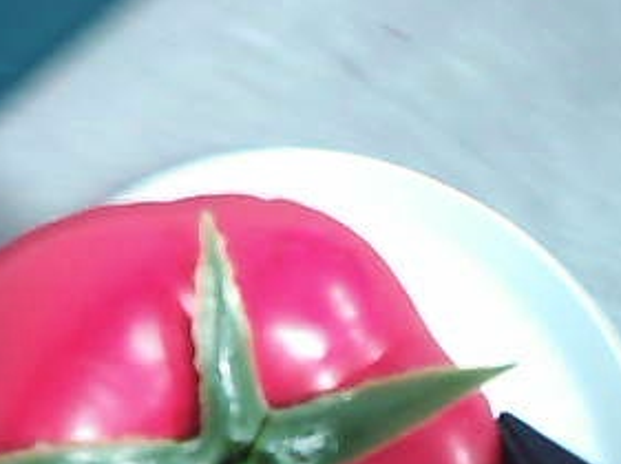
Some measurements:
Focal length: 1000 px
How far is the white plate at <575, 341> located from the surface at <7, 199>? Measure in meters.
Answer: 0.177 meters
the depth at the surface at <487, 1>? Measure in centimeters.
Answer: 38.3 centimeters
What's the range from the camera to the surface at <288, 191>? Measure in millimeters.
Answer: 313 millimeters
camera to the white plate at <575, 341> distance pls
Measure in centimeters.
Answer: 31.2 centimeters
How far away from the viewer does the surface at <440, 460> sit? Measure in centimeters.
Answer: 11.4 centimeters
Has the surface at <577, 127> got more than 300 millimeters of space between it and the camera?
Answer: yes
